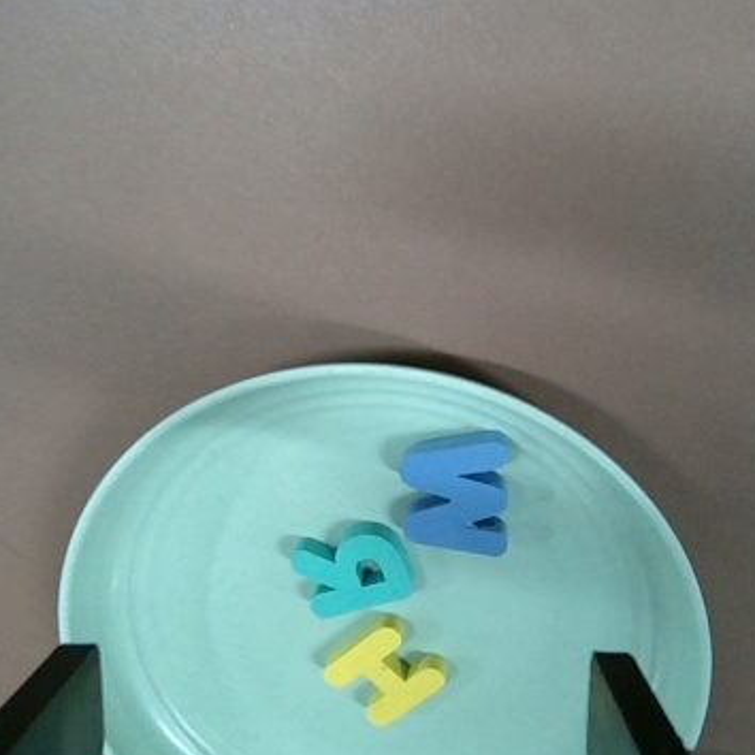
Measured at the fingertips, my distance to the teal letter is 9.6 centimetres.
